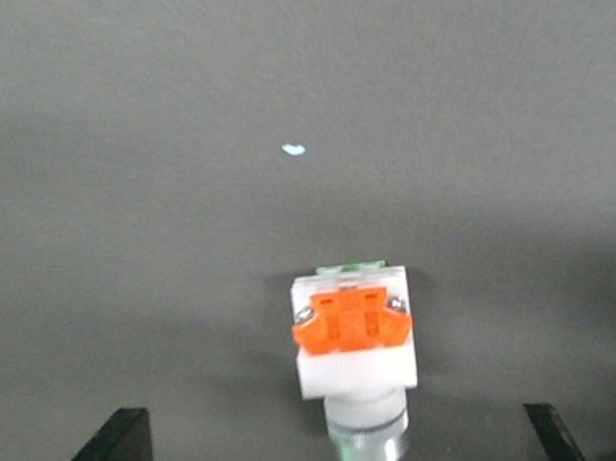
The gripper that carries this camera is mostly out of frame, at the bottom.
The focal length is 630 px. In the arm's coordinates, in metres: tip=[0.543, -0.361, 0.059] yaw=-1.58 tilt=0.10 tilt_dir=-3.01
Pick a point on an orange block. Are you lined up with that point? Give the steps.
Orange block: pixel (356, 355)
Spot straight below the gripper: (344, 383)
Error right in the image ≈ 0.004 m
Error up in the image ≈ 0.009 m
Image right, in the arm's axes = (cos(yaw), sin(yaw)) = (cos(-1.58), sin(-1.58)) = (-0.009, -1.000)
Image up, in the arm's axes = (-sin(yaw), cos(yaw)) = (1.000, -0.009)
Move = error right * image right + error up * image up = 0.004 * (-0.009, -1.000) + 0.009 * (1.000, -0.009) = (0.009, -0.004) m
Target = tip + move = (0.543, -0.361) + (0.009, -0.004) = (0.552, -0.365) m
Length of the move = sqrt(0.009^2 + (-0.004)^2) = 0.010 m
Lined up (within 0.02 m)? 0.010 < 0.02, so yes
